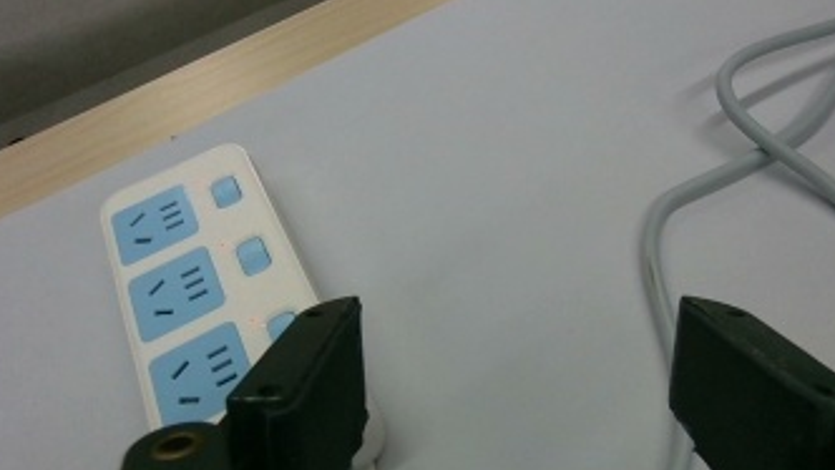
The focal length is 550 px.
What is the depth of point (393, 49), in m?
0.34
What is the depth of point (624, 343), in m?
0.22
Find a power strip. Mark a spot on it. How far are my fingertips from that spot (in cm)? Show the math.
Where the fingertips would meet: at (522, 333), depth ≈ 11.4 cm
Power strip: at (187, 290), depth ≈ 21.7 cm
Forward = object depth - fingertip depth = 21.7 - 11.4 = 10.3 cm
Right of the fingertips ≈ -12.5 cm
Down from the fingertips ≈ -1.0 cm
Straight-line distance = sqrt(forward^2 + right^2 + down^2) = sqrt(10.3^2 + (-12.5)^2 + (-1.0)^2) = 16.2 cm
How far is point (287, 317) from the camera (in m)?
0.21
